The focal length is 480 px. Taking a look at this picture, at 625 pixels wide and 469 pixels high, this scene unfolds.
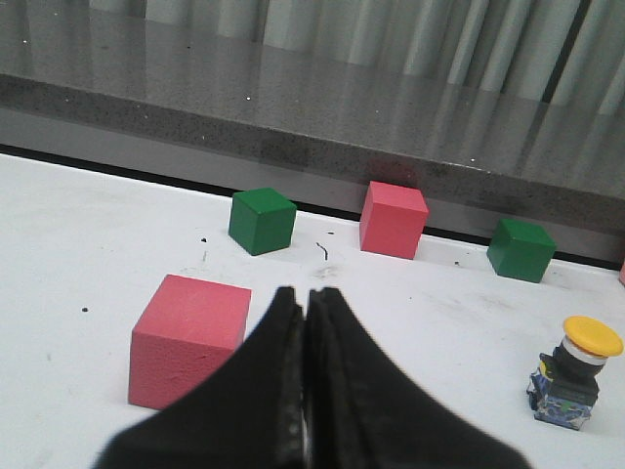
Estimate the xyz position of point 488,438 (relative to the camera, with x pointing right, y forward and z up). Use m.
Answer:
(0.023, 0.063, -0.029)

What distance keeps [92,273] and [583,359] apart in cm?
38.4

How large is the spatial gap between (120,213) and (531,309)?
0.43m

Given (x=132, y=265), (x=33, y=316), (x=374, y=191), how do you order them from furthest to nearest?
(x=374, y=191) → (x=132, y=265) → (x=33, y=316)

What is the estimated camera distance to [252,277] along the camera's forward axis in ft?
1.47

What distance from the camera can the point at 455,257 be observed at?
1.820ft

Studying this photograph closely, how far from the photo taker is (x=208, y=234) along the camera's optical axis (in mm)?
501

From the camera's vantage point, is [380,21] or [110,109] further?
[380,21]

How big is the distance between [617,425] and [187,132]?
0.50 metres

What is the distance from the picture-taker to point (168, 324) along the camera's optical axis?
28.4cm

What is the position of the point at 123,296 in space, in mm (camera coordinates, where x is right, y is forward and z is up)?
(-154, 391, -68)

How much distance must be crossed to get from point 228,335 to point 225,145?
324 millimetres

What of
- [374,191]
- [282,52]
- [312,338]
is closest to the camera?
[312,338]

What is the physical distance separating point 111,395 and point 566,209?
20.24 inches

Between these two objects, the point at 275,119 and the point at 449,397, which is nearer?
the point at 449,397

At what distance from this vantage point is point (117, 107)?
0.55 m

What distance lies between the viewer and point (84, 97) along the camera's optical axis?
0.55m

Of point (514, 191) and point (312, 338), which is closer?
point (312, 338)

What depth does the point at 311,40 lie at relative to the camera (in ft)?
3.73

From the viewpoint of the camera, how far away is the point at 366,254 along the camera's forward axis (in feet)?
1.72

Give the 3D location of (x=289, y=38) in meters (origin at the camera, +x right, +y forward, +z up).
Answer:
(-0.054, 1.103, 0.399)

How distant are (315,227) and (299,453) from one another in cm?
49.9

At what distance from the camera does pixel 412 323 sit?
429 millimetres
